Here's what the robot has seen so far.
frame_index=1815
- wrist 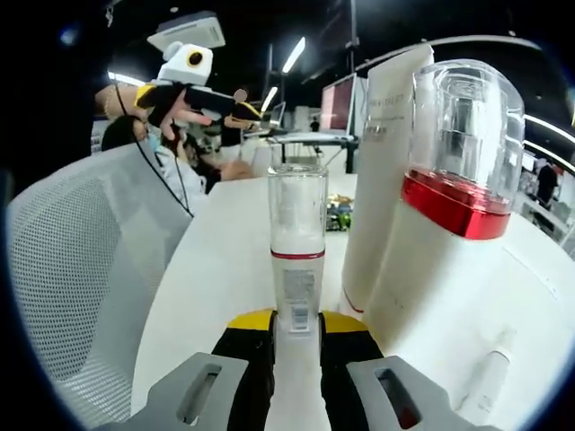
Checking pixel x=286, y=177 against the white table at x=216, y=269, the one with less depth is pixel x=286, y=177.
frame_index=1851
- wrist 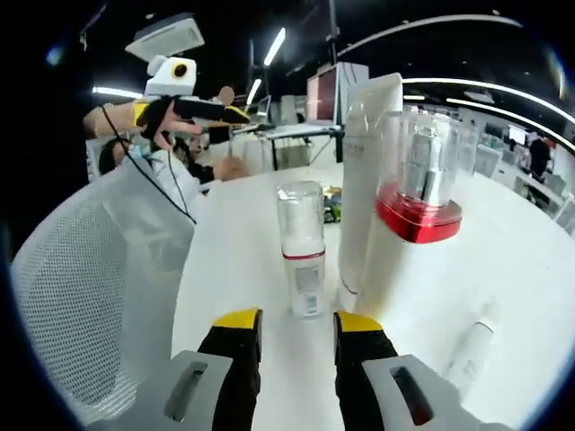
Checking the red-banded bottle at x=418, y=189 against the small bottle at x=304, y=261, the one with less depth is the red-banded bottle.
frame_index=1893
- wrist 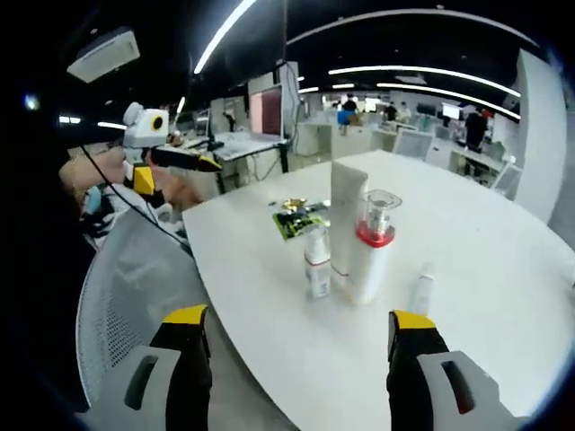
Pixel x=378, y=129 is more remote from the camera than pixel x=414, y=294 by 2.088 metres.
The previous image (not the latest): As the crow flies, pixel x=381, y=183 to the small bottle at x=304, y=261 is 0.067 metres.
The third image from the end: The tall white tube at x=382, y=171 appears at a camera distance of 0.084 metres.
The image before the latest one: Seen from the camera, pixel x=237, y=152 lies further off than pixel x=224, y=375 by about 1.657 metres.
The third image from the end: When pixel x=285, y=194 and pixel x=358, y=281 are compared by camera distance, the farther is pixel x=358, y=281.
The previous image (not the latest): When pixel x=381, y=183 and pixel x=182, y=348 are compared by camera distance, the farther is pixel x=182, y=348.
